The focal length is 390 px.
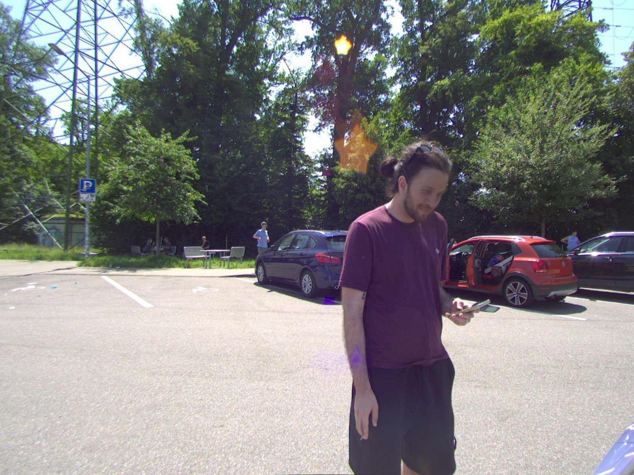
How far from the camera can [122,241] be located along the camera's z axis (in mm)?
30814

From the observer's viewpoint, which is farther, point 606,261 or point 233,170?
point 233,170

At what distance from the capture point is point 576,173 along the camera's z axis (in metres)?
15.0

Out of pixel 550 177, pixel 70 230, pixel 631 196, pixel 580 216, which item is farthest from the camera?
pixel 70 230

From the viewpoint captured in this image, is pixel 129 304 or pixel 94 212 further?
pixel 94 212

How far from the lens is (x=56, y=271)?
1471 centimetres

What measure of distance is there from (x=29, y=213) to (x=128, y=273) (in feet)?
122

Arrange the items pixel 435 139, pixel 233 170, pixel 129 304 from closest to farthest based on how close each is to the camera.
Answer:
pixel 435 139 → pixel 129 304 → pixel 233 170

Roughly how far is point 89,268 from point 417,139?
1699 centimetres

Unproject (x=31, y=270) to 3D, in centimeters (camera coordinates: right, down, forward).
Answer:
(-1084, 119, 1522)

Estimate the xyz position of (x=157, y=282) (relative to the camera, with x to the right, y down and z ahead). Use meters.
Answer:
(-4.82, 1.28, 11.97)

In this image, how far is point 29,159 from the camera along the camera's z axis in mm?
47043

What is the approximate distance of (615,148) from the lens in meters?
20.9

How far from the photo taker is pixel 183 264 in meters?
18.0

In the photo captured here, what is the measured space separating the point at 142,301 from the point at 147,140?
37.6ft

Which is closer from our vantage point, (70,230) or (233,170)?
(233,170)

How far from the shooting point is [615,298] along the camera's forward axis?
30.0 feet

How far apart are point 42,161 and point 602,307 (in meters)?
74.6

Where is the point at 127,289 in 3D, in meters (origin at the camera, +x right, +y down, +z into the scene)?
(-4.96, 1.30, 10.45)

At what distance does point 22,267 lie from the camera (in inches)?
631

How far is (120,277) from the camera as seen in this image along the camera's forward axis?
515 inches

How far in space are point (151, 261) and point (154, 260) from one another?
18 cm

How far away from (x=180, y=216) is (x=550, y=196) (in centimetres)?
1736
